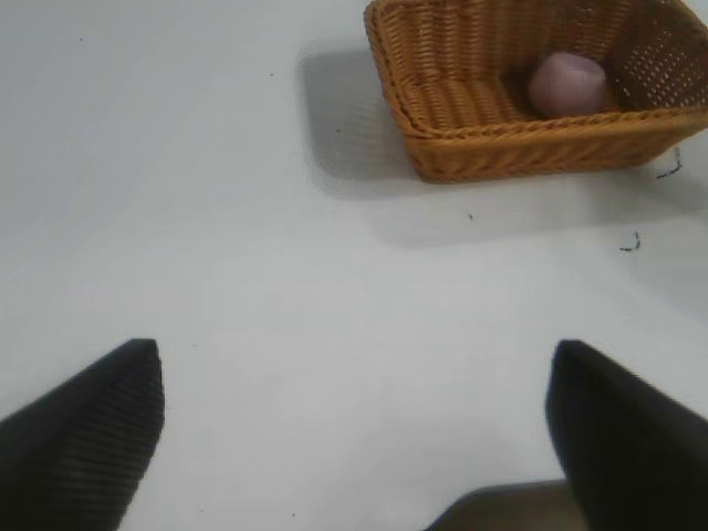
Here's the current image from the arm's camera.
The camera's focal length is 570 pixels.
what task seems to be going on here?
it's hard to be sure, but it may be picking something out of a container or putting something into it.

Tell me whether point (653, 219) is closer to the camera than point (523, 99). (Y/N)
Y

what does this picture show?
a white surface with a brown woven basket near the top right holding a roundish pinkish thing, with dark blurry gripper fingers at the bottom corners.

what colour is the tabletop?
it's white, or a very light grey.

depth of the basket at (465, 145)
37.2 cm

